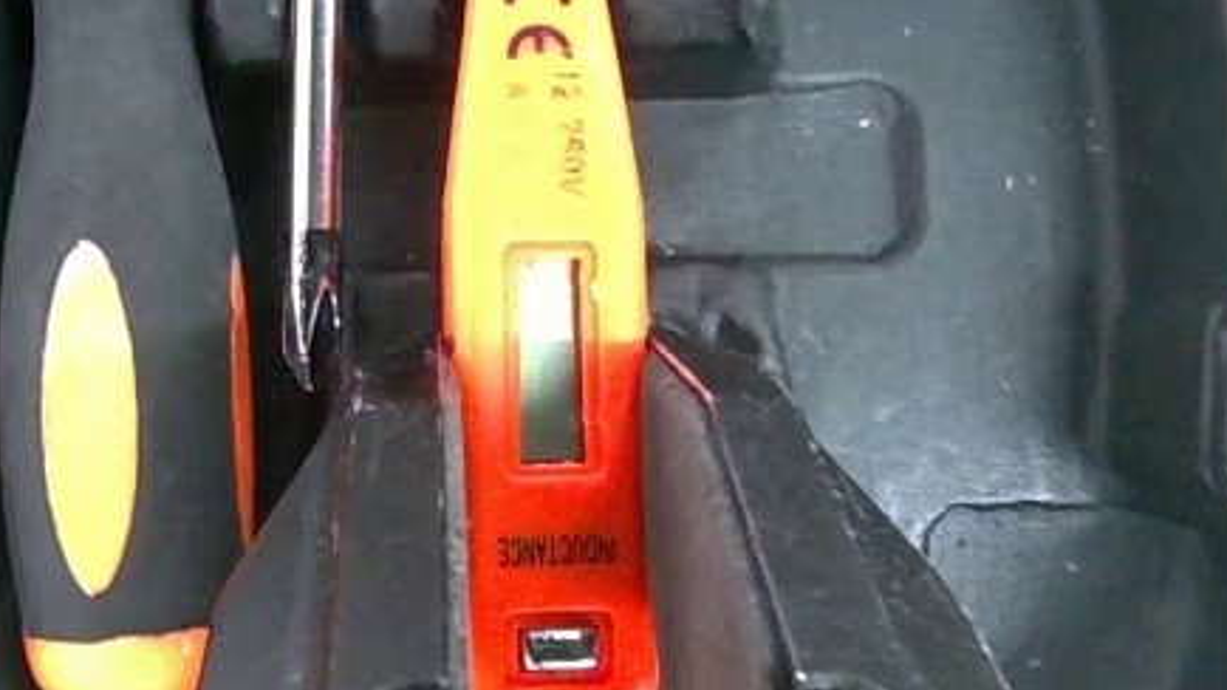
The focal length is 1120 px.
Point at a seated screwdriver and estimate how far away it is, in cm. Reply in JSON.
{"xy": [122, 394], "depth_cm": 10.0}
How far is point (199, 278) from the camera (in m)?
0.102
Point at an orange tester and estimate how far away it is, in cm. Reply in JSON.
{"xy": [535, 340], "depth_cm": 9.1}
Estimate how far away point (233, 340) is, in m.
0.106
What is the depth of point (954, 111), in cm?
11.5
